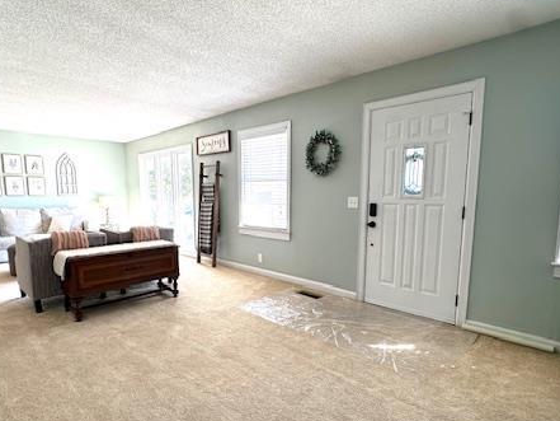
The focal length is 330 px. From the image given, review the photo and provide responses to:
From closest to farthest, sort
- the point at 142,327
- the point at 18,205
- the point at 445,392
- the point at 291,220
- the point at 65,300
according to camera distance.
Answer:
the point at 445,392, the point at 142,327, the point at 65,300, the point at 291,220, the point at 18,205

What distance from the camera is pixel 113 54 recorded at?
3.03 meters

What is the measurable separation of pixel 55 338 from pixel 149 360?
102 centimetres

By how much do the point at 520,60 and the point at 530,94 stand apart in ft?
0.94

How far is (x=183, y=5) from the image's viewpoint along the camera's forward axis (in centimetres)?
232

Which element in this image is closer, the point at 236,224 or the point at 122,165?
the point at 236,224

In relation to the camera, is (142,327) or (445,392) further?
(142,327)

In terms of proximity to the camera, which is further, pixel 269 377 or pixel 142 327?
pixel 142 327

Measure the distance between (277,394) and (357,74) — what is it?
10.7 feet

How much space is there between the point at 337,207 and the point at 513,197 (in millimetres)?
1716

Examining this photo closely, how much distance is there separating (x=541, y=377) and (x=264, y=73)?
3.54m

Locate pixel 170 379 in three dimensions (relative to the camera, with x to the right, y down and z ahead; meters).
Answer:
(-0.74, 1.15, 2.11)

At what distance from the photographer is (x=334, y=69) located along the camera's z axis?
139 inches

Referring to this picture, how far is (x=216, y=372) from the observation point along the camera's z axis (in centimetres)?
222

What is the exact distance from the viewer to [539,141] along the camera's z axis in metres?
2.66

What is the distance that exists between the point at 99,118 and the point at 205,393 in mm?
5117

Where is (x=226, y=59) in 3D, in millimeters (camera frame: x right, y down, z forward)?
(-515, -1414, 3215)

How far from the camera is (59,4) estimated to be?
2.26 m

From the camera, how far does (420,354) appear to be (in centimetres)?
251

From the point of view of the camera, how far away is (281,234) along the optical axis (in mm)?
4562

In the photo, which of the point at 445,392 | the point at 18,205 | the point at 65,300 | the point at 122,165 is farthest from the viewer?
the point at 122,165

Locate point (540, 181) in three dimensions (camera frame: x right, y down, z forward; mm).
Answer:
(2039, -213, 2651)

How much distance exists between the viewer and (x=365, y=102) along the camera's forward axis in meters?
3.66
